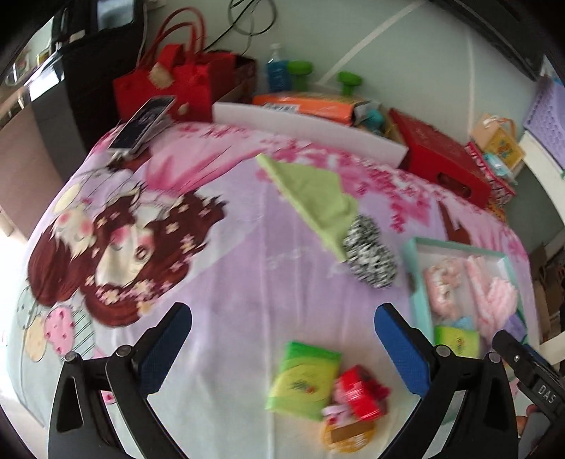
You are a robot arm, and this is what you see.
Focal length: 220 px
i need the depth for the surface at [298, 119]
Looks like 36.8 cm.

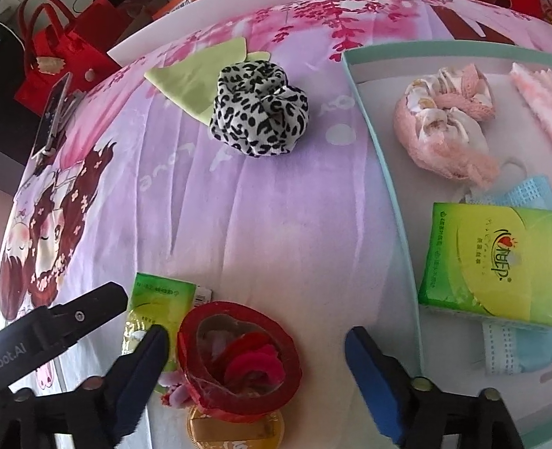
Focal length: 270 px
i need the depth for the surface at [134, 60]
Looks like 36.3 cm.

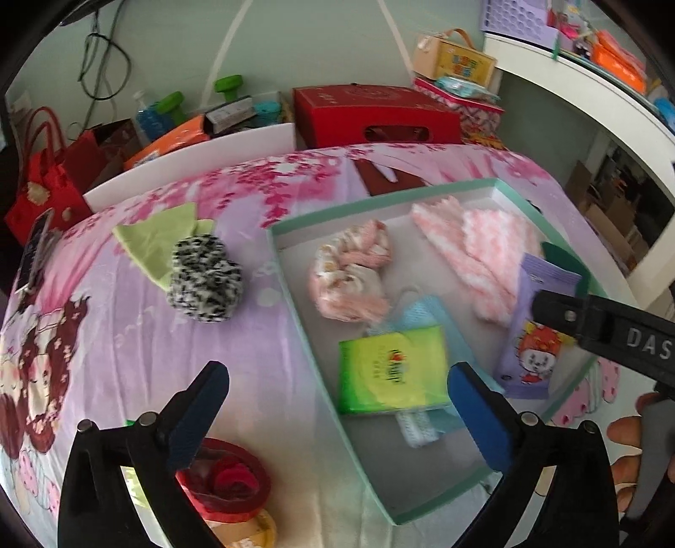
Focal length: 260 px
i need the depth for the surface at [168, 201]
Looks like 28.4 cm.

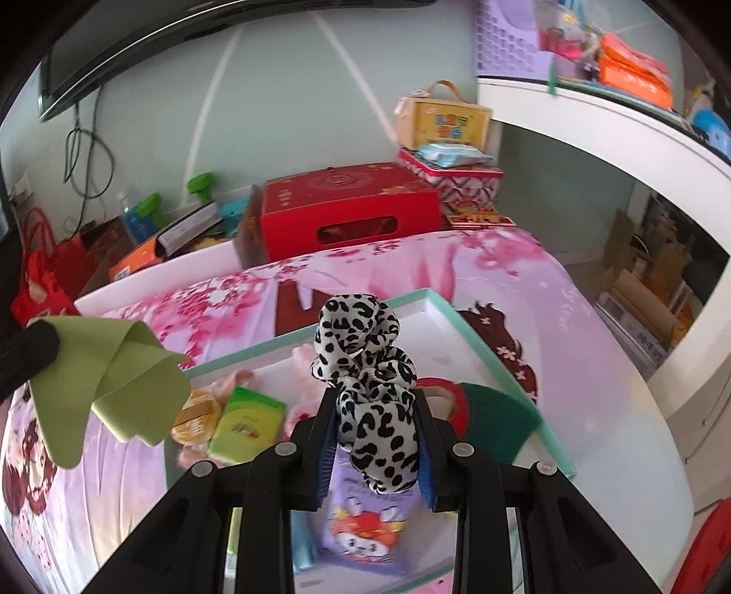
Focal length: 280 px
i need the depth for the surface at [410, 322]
Looks like 29.7 cm.

